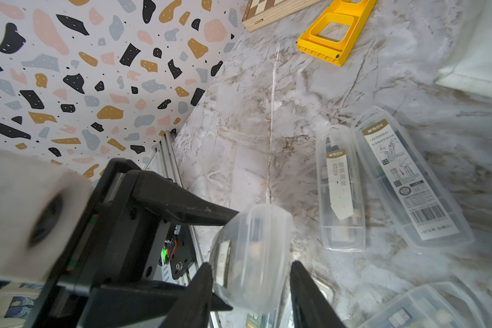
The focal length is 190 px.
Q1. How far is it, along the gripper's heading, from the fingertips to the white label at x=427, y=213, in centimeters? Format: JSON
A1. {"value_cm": 6.4}

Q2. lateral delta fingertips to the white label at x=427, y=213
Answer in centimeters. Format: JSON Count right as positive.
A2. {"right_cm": 14.9}

